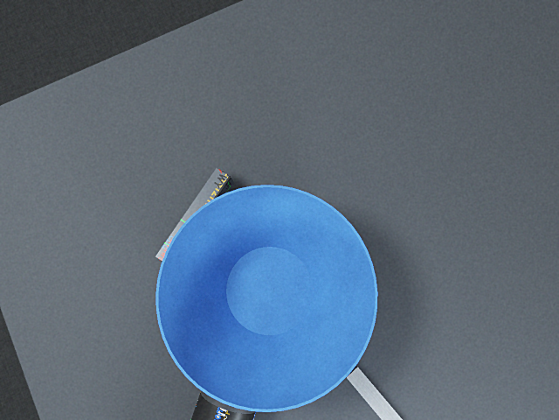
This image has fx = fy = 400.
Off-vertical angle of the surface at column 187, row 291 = 26°
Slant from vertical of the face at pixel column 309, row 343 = 32°
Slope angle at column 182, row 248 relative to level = 73°
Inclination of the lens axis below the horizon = 80°
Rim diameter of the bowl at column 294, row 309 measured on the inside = 8 in
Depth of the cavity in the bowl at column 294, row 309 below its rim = 4 in
